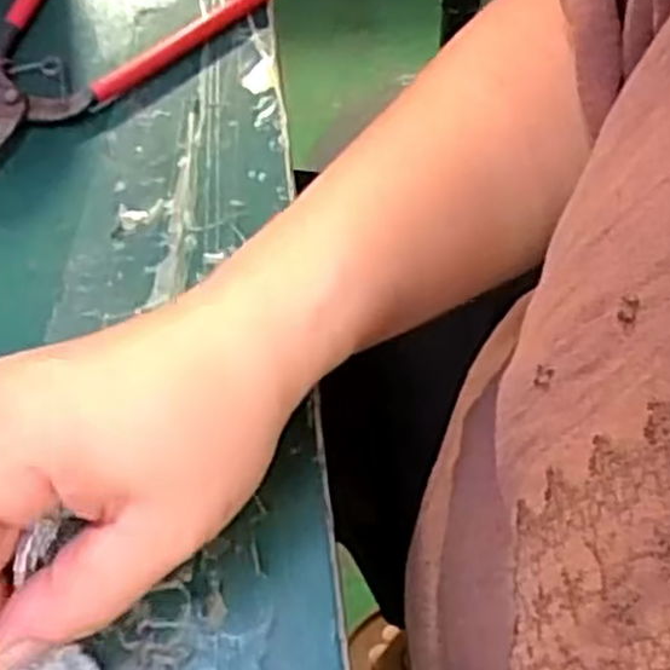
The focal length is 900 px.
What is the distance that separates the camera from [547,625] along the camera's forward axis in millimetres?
207

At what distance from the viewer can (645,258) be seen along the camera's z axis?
19.2cm

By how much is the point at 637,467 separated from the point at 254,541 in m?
0.14

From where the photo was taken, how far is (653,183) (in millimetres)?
196

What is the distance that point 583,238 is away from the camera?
0.22 metres

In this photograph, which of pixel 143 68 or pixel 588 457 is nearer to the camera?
pixel 588 457

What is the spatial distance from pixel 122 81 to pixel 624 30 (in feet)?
0.65

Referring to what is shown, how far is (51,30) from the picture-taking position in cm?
38.2

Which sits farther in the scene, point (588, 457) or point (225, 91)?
point (225, 91)

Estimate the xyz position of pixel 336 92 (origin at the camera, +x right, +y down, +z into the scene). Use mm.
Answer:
(3, -345, 1254)

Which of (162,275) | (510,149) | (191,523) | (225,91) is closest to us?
(191,523)

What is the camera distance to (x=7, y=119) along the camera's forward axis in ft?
1.16

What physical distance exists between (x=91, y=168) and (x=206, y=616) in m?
0.17

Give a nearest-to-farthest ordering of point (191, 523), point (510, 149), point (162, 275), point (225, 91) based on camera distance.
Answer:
point (191, 523) → point (510, 149) → point (162, 275) → point (225, 91)

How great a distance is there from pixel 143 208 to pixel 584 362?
0.19 metres

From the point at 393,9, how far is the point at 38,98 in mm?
1143

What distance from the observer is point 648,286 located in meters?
0.19

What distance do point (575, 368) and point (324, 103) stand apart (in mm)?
1098

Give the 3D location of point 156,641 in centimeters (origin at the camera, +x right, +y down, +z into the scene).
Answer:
(-5.1, 8.8, 27.3)

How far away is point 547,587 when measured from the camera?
0.692 feet

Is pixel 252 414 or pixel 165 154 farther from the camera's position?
pixel 165 154

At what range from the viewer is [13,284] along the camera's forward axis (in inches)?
12.89

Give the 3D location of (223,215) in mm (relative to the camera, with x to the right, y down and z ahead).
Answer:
(-41, -45, 337)
